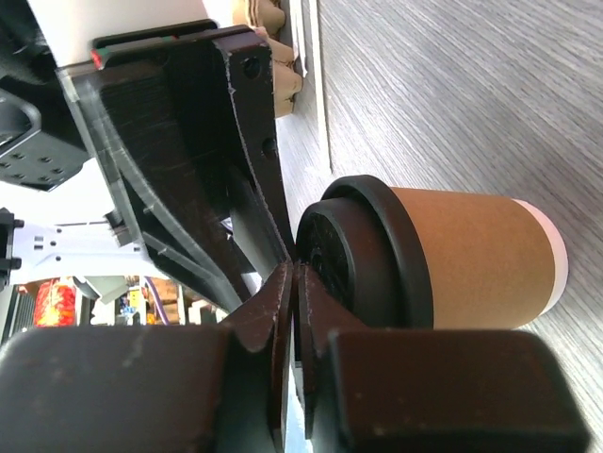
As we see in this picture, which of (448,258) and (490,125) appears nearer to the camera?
(448,258)

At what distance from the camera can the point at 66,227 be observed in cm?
43.2

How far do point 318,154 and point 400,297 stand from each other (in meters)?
0.30

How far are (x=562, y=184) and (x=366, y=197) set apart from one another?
0.09 meters

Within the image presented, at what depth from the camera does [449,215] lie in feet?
0.46

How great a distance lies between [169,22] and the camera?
13.6 centimetres

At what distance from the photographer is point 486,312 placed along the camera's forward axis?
138 mm

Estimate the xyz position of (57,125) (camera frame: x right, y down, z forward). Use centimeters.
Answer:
(-13.9, -5.7, 20.7)

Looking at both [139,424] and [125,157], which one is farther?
[125,157]

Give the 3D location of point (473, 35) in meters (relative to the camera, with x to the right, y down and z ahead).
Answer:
(0.092, -0.103, 0.198)

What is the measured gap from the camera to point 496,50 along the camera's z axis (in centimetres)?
18.6

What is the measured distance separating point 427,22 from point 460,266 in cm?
17.6

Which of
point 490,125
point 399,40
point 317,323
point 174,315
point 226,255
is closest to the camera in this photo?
point 317,323

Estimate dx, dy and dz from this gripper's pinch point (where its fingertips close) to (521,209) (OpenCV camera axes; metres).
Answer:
(0.100, -0.026, 0.013)

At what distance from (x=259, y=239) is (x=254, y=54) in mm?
79

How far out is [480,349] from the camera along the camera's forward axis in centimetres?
3.3

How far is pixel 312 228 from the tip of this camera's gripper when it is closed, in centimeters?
1.9

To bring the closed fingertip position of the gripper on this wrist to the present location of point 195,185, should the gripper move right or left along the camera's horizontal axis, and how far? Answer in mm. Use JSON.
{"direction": "left", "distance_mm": 38}

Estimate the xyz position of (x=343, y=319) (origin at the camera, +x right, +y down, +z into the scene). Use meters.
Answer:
(0.010, 0.022, 0.087)

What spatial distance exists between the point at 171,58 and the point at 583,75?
0.16 metres

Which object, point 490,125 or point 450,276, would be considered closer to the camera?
point 450,276

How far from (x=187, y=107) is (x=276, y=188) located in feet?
0.16

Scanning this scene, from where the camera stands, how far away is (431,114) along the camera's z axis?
233mm

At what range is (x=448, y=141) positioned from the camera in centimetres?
22.1

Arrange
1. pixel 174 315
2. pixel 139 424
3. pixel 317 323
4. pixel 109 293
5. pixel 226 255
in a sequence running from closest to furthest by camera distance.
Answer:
pixel 139 424
pixel 317 323
pixel 226 255
pixel 109 293
pixel 174 315

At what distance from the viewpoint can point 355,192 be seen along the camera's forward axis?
14.8cm

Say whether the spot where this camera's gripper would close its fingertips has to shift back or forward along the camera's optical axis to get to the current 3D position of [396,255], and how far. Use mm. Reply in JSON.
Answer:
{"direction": "back", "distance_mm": 27}
